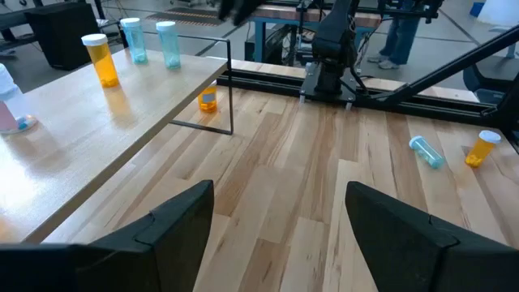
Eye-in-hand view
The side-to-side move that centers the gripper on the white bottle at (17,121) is 0.254 metres left.
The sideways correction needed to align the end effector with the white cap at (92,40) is 0.211 metres left.
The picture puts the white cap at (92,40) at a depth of 0.309 metres.
